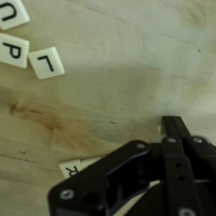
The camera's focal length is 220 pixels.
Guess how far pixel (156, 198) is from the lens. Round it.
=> 8 cm
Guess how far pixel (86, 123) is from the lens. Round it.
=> 18 cm
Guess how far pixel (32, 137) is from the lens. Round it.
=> 19 cm
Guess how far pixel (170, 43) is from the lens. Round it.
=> 14 cm
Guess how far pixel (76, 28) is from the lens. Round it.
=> 14 cm
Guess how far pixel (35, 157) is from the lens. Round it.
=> 20 cm
